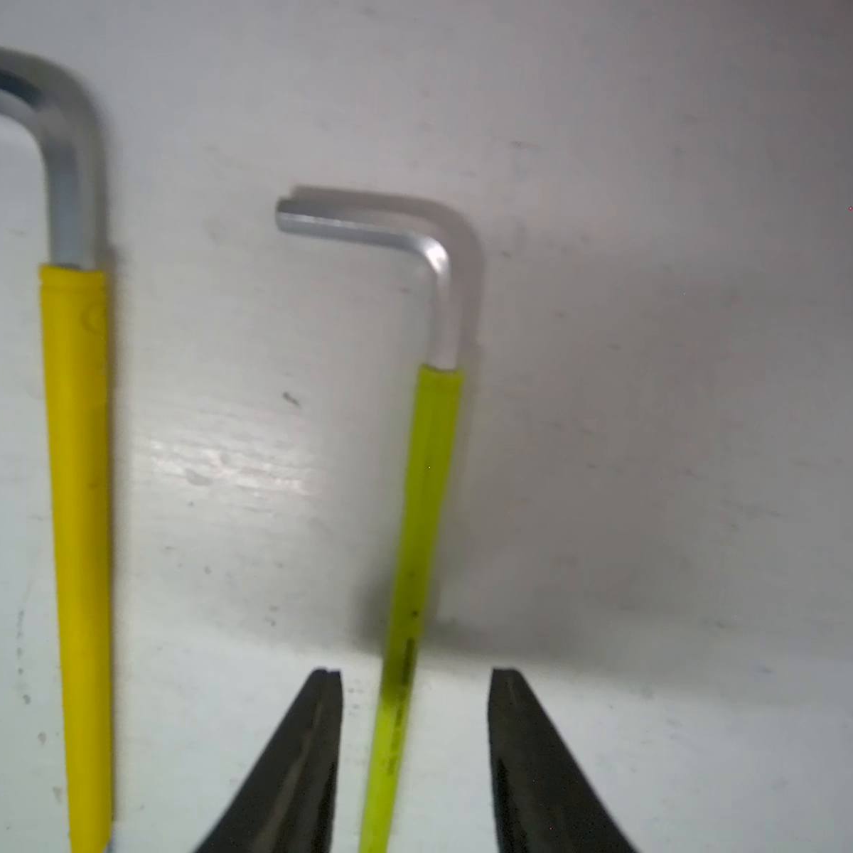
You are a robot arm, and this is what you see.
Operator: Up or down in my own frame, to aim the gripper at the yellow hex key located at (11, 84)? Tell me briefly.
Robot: Go up.
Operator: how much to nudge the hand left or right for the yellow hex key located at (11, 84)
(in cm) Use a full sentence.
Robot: Compared with the fingertips, the yellow hex key located at (11, 84) sits off to the side by 6.1 cm left.
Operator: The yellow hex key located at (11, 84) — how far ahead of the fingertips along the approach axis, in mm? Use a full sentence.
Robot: The yellow hex key located at (11, 84) lies ahead of the gripper tips, along the gripper axis, by 25 mm.
